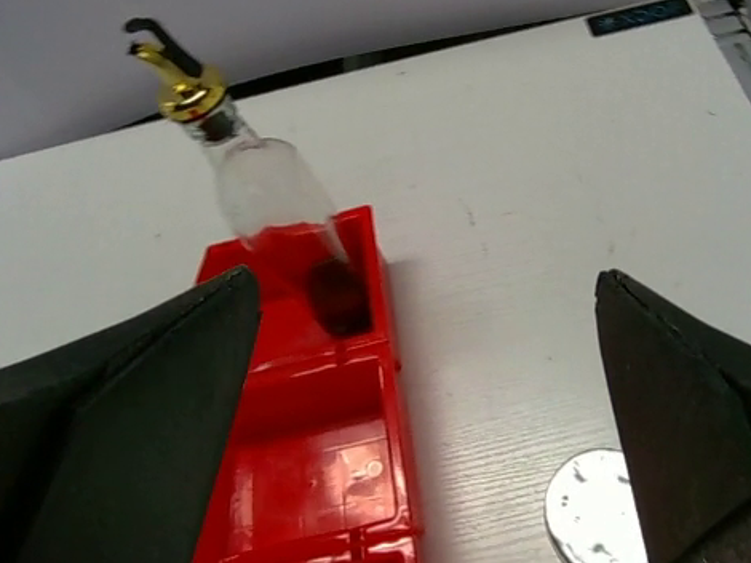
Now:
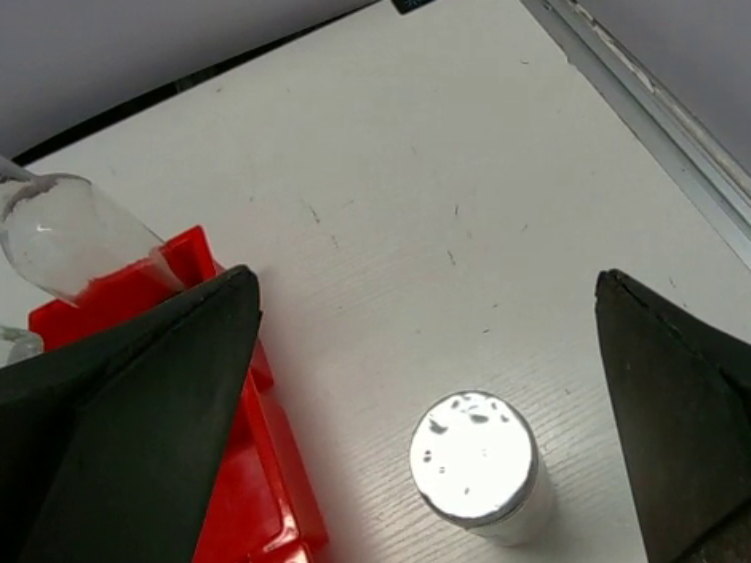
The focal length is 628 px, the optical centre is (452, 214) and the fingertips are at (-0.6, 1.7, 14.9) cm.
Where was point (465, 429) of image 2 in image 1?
[608, 487]
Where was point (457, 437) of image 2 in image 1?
[598, 492]
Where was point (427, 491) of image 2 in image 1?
[558, 536]
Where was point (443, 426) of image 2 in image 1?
[585, 477]
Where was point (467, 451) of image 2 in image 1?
[605, 509]
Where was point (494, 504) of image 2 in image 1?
out of view
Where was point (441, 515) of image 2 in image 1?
[566, 562]
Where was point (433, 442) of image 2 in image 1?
[573, 489]
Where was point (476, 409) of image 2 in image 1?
[621, 471]
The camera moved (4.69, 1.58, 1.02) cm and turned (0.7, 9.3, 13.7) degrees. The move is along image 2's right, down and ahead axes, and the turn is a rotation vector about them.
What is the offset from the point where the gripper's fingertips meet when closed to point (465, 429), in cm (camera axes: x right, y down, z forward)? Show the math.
In image 1: (608, 487)
Lens distortion: small
Corrected for the turn = (608, 487) rotated by (-0.7, -9.3, -13.7) degrees = (563, 455)
Parallax in x = 563 − 465 = 98 px
Pixels from centre = 563 − 452 = 111 px
Depth = (focal length × move right − pixels from centre × move ahead) ÷ parallax = (628 × 4.69 − 111 × 1.02) ÷ 98 = (2945.32 − 113.22) ÷ 98 = 2832.1 ÷ 98 = 28.9 cm
Right of the camera = (x − centre x) × depth ÷ focal length = (465 − 452) × 28.9 ÷ 628 = 0.6 cm
Down from the camera = (y − centre y) × depth ÷ focal length = (429 − 214) × 28.9 ÷ 628 = 9.9 cm
Offset = (right, down, depth) − fingertips = (0.6, 9.9, 28.9) − (-0.6, 1.7, 14.9) = (1.2, 8.2, 14.0) cm
Is that point where the fingertips would close? no
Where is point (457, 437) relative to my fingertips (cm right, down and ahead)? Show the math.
In image 1: (598, 492)
Lens distortion: small
Corrected for the turn = (598, 492) rotated by (-0.7, -9.3, -13.7) degrees = (555, 463)
Parallax in x = 555 − 457 = 98 px
Pixels from centre = 555 − 452 = 103 px
Depth = (focal length × move right − pixels from centre × move ahead) ÷ parallax = (628 × 4.69 − 103 × 1.02) ÷ 98 = (2945.32 − 105.06) ÷ 98 = 2840.26 ÷ 98 = 29.0 cm
Right of the camera = (x − centre x) × depth ÷ focal length = (457 − 452) × 29.0 ÷ 628 = 0.2 cm
Down from the camera = (y − centre y) × depth ÷ focal length = (437 − 214) × 29.0 ÷ 628 = 10.3 cm
Offset = (right, down, depth) − fingertips = (0.2, 10.3, 29.0) − (-0.6, 1.7, 14.9) = (0.8, 8.6, 14.1) cm
Is that point where the fingertips would close? no
